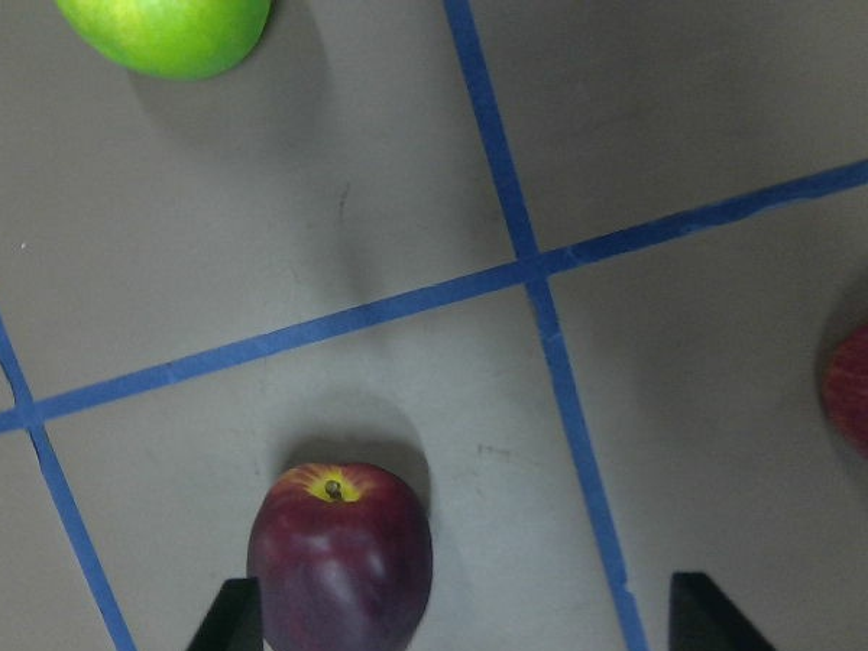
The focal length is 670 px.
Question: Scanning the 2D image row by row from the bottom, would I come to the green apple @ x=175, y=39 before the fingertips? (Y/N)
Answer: N.

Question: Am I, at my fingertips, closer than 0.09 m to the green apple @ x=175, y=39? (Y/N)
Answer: N.

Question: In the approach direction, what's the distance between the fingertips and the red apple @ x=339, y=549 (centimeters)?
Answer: 7.8 cm.

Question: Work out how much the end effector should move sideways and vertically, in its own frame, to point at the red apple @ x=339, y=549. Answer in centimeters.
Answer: 3.8 cm left / 2.3 cm down.

